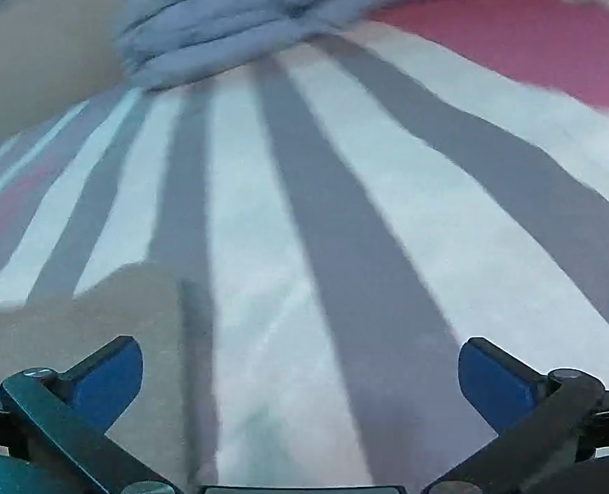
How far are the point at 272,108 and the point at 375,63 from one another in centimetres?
12.6

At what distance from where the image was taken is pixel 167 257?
0.30 m

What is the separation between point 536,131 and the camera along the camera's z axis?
0.956ft

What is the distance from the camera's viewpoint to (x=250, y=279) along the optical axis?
25.5 centimetres

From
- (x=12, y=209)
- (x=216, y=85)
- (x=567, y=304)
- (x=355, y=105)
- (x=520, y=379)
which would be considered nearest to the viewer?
(x=520, y=379)

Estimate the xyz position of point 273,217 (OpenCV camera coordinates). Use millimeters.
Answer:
(-18, -17, 303)

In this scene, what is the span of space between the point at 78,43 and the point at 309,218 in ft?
4.92

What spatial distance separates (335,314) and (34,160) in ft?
2.15

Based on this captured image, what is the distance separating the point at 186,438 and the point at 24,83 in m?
1.65

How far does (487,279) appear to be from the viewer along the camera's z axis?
0.20m

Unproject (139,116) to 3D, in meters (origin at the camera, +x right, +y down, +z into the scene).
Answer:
(-0.225, -0.175, 0.675)

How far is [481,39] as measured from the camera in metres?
0.50

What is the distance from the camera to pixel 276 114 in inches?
18.40

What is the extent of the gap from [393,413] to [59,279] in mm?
256

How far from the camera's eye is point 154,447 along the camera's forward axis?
0.577 ft

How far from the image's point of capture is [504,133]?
0.30m

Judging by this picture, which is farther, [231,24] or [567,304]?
[231,24]

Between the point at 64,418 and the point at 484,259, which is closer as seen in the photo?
the point at 64,418

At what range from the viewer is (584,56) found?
383 millimetres

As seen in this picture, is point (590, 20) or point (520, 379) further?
point (590, 20)

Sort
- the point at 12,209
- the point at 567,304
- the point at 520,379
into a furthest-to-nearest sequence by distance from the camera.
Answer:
the point at 12,209 > the point at 567,304 > the point at 520,379

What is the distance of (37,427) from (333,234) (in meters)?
0.20

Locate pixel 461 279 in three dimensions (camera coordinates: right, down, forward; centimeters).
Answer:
(6.3, 1.4, 20.7)
